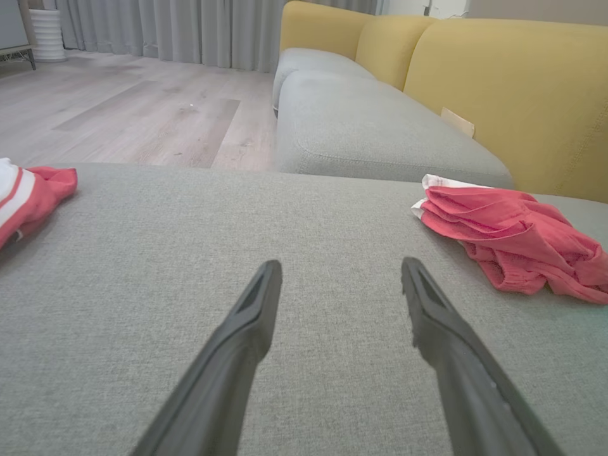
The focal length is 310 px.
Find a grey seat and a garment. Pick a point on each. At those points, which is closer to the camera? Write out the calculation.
Grey seat: pixel (71, 337), depth: about 18.4 cm
Garment: pixel (532, 252), depth: about 25.6 cm
Depths: 18.4 < 25.6
Answer: grey seat
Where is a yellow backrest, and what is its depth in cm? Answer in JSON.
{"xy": [581, 97], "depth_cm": 64.0}
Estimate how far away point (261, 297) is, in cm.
8.7
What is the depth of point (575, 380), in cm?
21.9
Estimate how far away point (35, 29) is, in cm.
216.1
